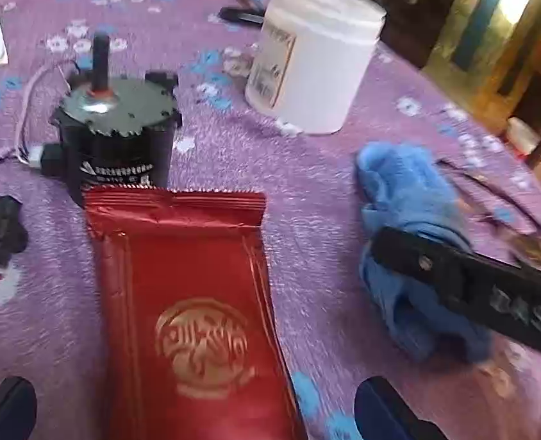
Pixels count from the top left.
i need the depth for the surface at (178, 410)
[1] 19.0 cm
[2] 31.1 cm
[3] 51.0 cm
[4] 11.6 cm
[4] 11.6 cm
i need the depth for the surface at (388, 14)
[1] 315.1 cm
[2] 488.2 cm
[1] 315.1 cm
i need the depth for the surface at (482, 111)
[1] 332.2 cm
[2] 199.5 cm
[2] 199.5 cm
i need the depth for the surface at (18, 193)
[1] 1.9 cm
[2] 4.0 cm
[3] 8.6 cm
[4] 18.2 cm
[4] 18.2 cm
